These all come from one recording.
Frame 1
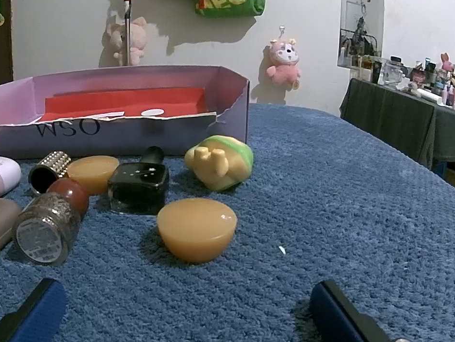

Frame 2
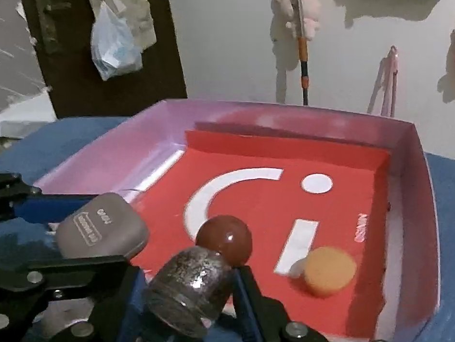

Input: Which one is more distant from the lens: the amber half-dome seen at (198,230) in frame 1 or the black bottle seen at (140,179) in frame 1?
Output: the black bottle
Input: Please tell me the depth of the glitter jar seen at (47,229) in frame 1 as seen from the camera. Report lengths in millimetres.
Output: approximately 122 millimeters
